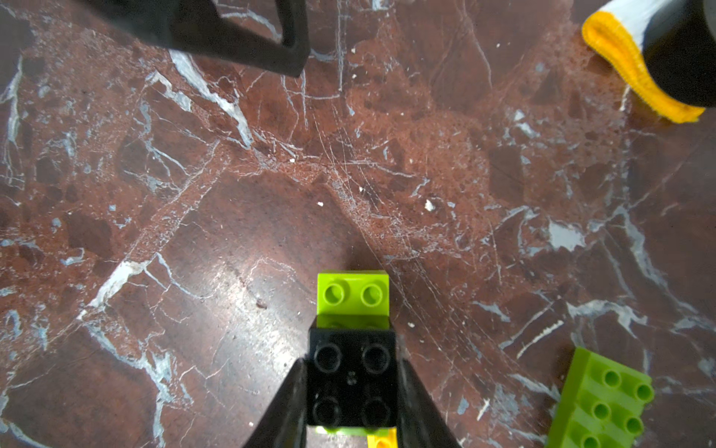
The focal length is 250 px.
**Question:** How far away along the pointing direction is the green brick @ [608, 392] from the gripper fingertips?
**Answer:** 0.017 m

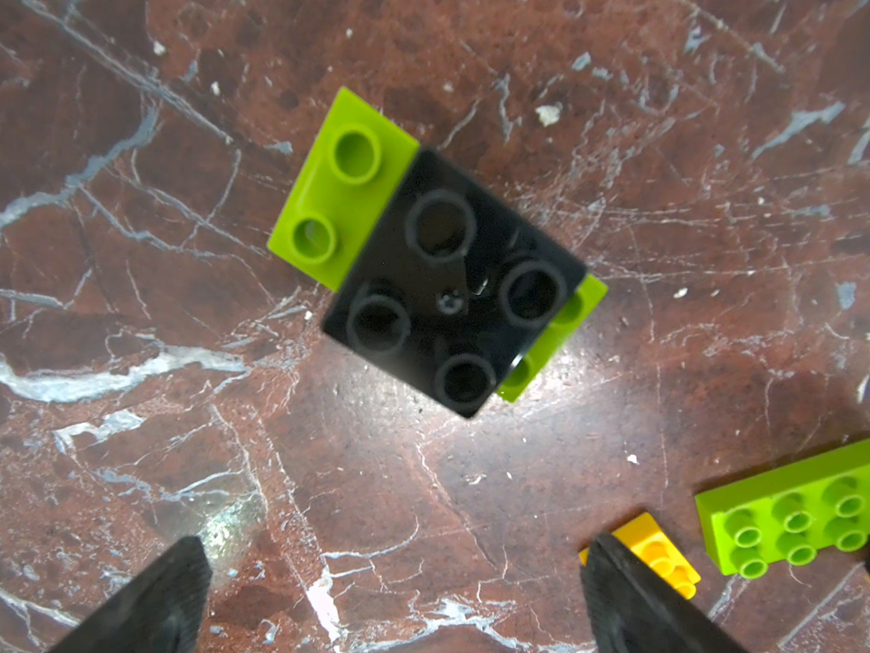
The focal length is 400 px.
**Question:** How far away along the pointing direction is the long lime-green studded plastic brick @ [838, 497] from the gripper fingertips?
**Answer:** 0.034 m

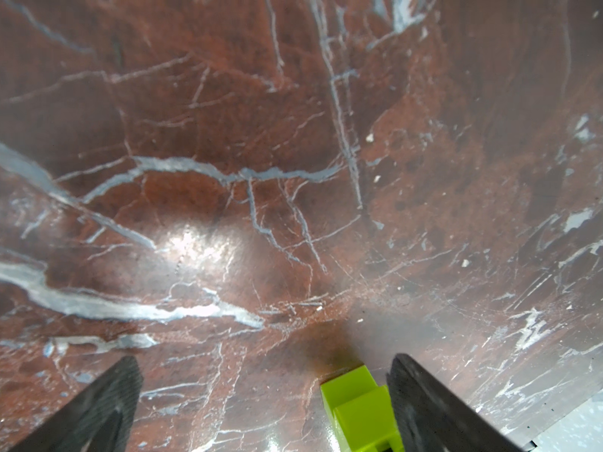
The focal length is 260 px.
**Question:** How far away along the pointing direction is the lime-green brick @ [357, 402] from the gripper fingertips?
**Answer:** 0.027 m

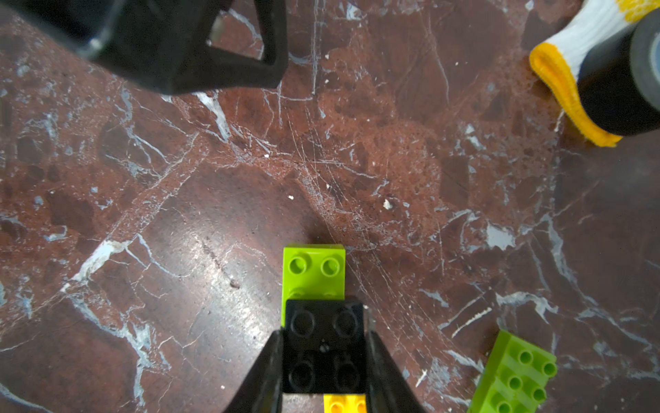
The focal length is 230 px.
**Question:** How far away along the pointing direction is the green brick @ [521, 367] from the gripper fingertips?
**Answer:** 0.026 m

